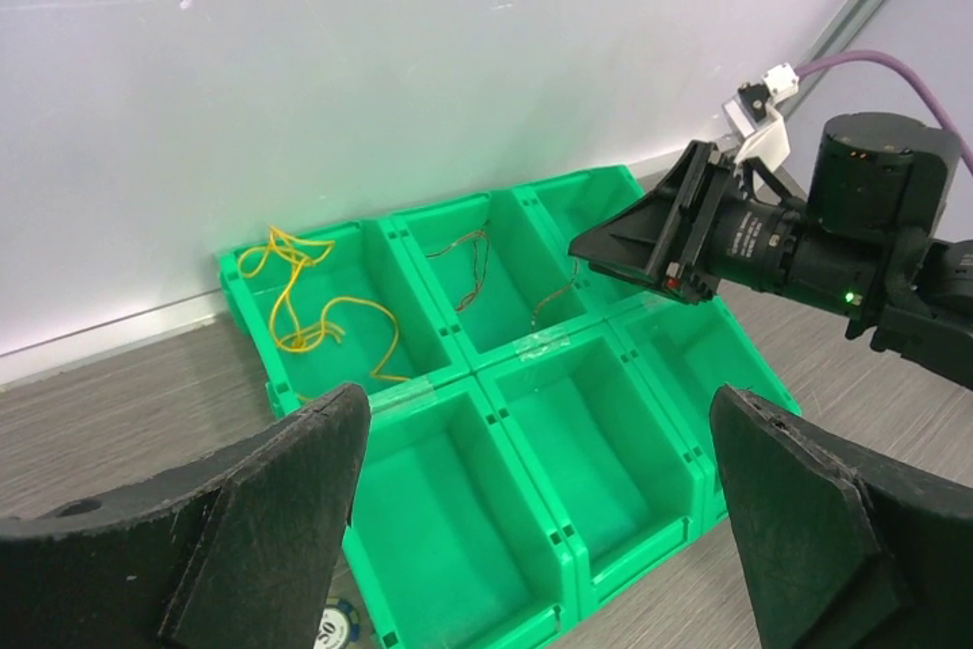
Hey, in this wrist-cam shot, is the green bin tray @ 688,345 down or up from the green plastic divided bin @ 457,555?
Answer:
Up.
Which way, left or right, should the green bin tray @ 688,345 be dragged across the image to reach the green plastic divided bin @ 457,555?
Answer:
Left.
